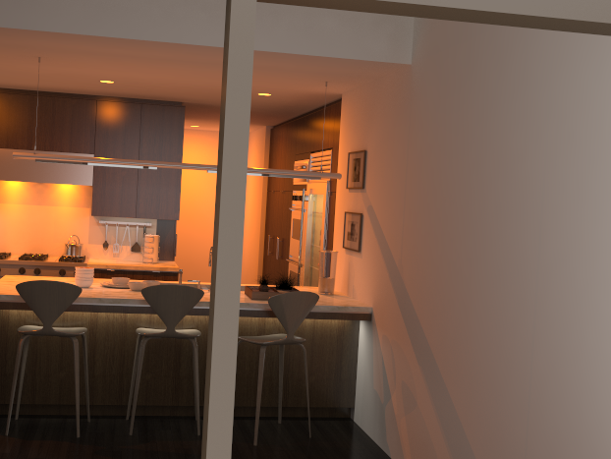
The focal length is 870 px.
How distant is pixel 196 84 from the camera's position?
7399mm

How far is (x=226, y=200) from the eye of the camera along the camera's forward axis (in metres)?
2.19

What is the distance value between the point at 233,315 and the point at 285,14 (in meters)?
3.71

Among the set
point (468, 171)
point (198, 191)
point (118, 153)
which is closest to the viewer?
point (468, 171)

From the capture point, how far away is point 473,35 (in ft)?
15.5

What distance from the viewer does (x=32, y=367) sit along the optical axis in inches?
242

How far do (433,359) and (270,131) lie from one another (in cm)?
671

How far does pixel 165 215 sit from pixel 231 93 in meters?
6.88

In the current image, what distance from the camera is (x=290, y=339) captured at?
19.5ft

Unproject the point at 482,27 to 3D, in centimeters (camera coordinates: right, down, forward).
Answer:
(93, -107, 461)

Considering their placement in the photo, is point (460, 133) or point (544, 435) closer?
point (544, 435)

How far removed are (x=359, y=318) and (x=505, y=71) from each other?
2529 millimetres

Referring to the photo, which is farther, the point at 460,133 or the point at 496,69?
the point at 460,133

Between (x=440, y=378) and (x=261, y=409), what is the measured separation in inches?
80.8

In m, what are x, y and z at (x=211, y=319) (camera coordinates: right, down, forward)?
(-0.24, 0.23, 2.26)

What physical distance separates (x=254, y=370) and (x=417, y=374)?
62.2 inches

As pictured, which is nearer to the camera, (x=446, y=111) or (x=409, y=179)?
(x=446, y=111)

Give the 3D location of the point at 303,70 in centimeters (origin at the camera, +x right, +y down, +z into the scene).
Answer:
(-2, -115, 627)

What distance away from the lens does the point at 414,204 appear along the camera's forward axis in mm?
5545

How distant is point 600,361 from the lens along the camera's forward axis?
3344 mm

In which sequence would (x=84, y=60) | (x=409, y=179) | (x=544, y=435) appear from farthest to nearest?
(x=84, y=60) → (x=409, y=179) → (x=544, y=435)

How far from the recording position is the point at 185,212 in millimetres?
12790

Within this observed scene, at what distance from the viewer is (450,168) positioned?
4.96 m
